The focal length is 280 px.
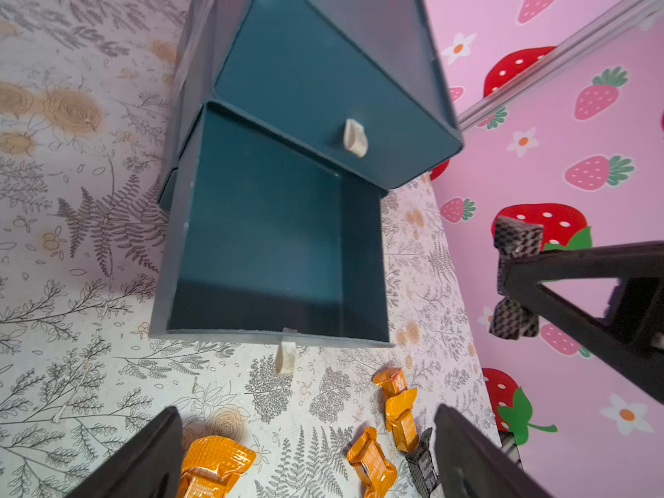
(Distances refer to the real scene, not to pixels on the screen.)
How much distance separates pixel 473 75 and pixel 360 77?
0.668 meters

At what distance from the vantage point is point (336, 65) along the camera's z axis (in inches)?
6.23

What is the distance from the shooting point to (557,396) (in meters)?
0.597

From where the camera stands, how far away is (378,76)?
168 millimetres

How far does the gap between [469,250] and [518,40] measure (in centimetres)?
43.3

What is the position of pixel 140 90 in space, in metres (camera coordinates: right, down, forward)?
(-0.209, -0.161, 0.294)

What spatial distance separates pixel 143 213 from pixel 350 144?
0.682 ft

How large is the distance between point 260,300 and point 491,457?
0.187 m

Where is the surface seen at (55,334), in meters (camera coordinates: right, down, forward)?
(-0.207, 0.060, 0.193)

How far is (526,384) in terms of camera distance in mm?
634

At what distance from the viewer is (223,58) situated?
14.8cm

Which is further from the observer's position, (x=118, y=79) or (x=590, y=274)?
(x=118, y=79)

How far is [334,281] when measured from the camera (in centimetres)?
29.2

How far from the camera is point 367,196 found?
0.969 ft

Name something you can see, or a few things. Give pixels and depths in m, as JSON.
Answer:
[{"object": "black-patterned cookie", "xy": [513, 246], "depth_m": 0.165}]

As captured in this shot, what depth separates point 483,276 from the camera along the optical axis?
0.722 meters

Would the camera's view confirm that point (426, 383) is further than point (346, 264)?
Yes
